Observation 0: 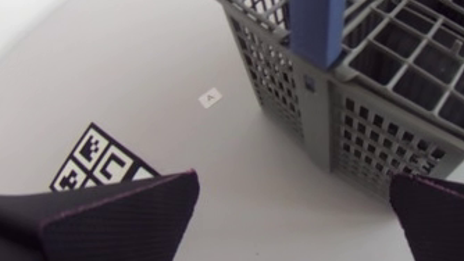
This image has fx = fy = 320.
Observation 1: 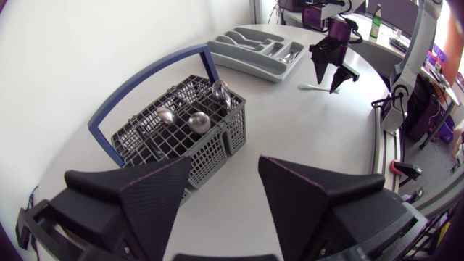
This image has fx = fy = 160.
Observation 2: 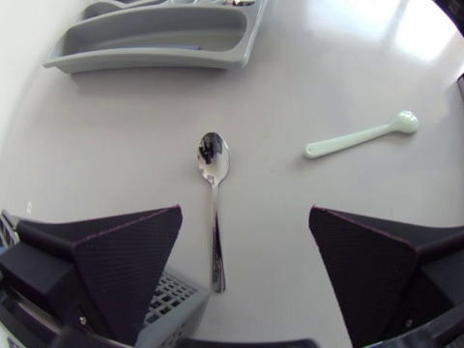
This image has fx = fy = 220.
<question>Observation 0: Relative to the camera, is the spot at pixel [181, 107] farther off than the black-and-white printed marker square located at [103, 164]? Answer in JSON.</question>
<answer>{"value": true}</answer>
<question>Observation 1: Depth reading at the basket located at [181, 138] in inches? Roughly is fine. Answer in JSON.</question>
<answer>{"value_in": 9}</answer>
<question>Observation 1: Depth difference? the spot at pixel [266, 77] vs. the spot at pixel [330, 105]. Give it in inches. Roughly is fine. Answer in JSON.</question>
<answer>{"value_in": 3}</answer>
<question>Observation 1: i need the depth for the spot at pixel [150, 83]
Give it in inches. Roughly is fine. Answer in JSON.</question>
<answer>{"value_in": 23}</answer>
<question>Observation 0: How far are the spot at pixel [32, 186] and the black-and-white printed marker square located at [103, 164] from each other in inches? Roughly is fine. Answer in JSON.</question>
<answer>{"value_in": 7}</answer>
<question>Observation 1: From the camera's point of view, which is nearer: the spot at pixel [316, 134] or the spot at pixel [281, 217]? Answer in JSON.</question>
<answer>{"value": "spot at pixel [281, 217]"}</answer>
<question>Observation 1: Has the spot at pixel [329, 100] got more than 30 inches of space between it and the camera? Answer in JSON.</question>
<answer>{"value": false}</answer>
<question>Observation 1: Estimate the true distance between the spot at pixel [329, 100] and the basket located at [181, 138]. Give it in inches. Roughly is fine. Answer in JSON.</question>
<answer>{"value_in": 16}</answer>
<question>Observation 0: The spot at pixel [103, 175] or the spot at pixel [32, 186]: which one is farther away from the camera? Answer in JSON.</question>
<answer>{"value": "spot at pixel [32, 186]"}</answer>
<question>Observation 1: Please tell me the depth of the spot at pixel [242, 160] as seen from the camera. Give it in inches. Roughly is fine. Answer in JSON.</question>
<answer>{"value_in": 13}</answer>
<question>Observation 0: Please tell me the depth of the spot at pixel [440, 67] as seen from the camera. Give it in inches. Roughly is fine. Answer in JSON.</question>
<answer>{"value_in": 4}</answer>
